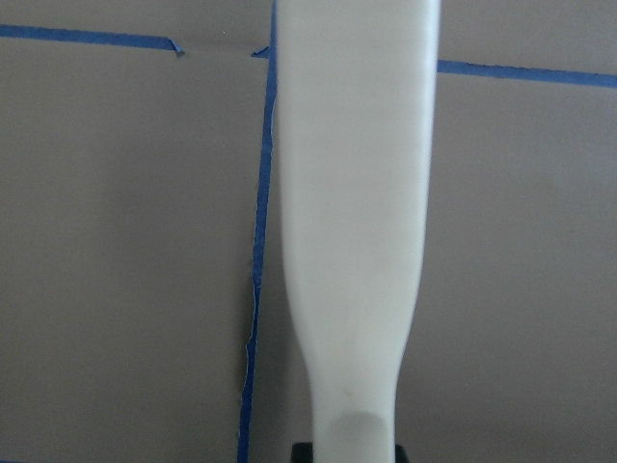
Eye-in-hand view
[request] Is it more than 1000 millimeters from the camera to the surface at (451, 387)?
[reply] no
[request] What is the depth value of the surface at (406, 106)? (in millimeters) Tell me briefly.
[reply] I'd say 118 millimeters.
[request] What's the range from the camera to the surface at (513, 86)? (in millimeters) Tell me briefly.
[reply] I'd say 377 millimeters.
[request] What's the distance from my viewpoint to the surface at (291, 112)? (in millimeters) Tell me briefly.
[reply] It's roughly 120 millimeters from the lens.
